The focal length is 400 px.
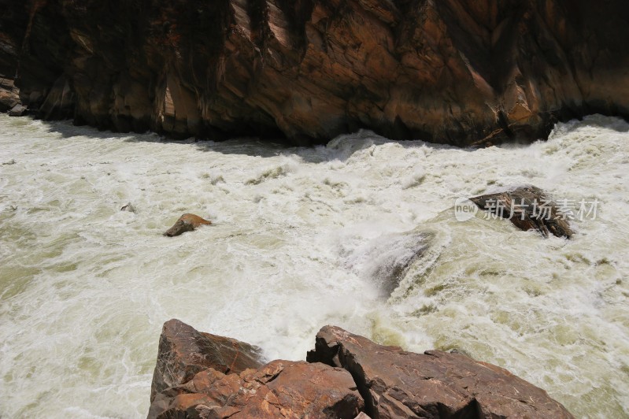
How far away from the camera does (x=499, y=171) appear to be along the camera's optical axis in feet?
33.6

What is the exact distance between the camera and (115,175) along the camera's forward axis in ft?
45.4

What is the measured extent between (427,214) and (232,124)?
1129 cm

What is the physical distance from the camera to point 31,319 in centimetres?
661

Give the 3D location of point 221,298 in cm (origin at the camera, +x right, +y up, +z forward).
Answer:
(-161, -153, 689)

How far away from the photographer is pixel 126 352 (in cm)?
578

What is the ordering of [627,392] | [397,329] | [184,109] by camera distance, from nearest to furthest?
[627,392] < [397,329] < [184,109]

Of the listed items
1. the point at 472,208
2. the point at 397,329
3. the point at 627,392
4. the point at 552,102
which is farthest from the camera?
the point at 552,102

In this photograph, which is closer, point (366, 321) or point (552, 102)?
point (366, 321)

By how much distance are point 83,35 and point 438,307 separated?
23150 millimetres

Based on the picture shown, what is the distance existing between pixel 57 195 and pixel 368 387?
11.8 m

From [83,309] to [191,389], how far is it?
157 inches

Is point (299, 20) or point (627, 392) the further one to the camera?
point (299, 20)

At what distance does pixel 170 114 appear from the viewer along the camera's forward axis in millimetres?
18692

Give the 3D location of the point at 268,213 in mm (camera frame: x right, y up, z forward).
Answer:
(-1172, -91, 10218)

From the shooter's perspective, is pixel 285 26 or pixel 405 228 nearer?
pixel 405 228

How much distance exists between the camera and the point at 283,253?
820 centimetres

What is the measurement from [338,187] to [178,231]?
176 inches

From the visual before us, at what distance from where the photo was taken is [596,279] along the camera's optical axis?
5.93m

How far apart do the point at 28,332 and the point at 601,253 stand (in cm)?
926

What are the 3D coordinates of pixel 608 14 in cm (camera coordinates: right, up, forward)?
(868, 574, 1174)

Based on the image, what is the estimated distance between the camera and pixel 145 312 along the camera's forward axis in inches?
260

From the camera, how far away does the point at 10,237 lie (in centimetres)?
944
